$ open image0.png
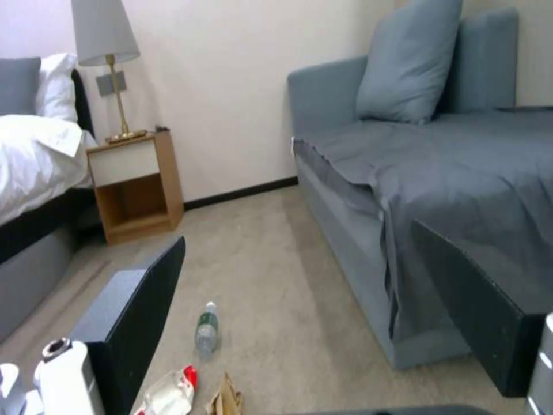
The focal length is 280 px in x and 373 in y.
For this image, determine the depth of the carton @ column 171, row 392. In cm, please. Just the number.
63.4
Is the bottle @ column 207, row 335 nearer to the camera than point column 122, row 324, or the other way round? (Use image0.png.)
point column 122, row 324
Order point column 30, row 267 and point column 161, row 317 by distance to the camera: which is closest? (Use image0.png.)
point column 161, row 317
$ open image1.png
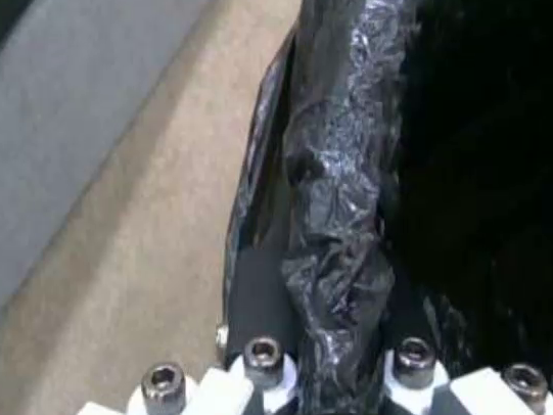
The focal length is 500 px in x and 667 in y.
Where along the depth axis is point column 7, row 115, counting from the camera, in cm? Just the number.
42.1
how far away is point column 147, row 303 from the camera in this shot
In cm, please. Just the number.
50.1
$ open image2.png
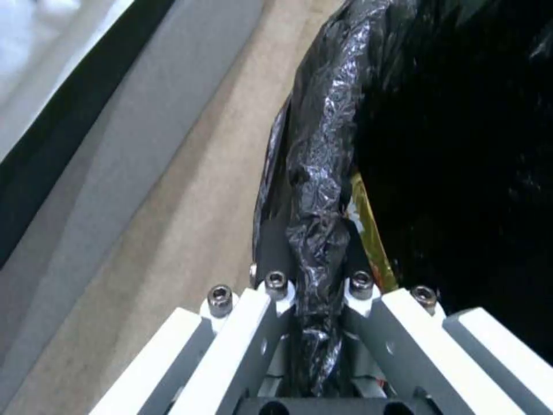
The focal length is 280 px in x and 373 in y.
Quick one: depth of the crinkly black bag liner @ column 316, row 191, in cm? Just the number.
10.7
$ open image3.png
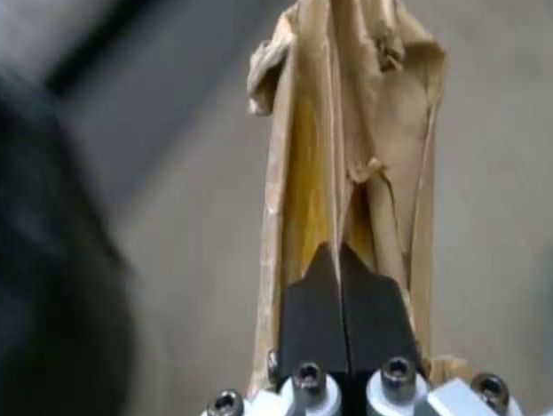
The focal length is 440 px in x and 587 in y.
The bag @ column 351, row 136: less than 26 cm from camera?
yes
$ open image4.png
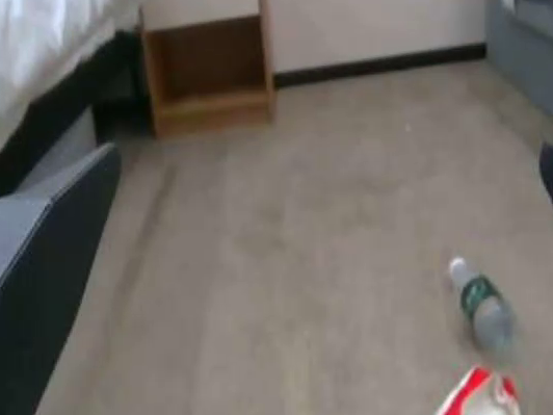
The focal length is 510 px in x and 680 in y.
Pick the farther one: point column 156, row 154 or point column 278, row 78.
point column 278, row 78
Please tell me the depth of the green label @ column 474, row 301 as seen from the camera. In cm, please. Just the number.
77.7
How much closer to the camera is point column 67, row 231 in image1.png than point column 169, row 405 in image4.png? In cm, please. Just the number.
24.2
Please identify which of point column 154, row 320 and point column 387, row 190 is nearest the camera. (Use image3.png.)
point column 387, row 190
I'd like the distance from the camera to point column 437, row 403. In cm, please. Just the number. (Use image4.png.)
71.8
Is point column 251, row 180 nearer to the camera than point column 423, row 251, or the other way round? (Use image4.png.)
point column 423, row 251
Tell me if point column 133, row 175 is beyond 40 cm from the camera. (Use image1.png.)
yes
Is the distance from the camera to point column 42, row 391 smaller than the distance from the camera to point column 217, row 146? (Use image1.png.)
yes
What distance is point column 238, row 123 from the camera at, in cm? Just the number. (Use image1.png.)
59.0
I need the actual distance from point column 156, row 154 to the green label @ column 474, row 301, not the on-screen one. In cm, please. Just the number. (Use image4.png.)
109.4
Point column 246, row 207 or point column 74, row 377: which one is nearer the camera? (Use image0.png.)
point column 74, row 377
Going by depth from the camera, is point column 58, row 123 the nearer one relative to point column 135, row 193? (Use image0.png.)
yes
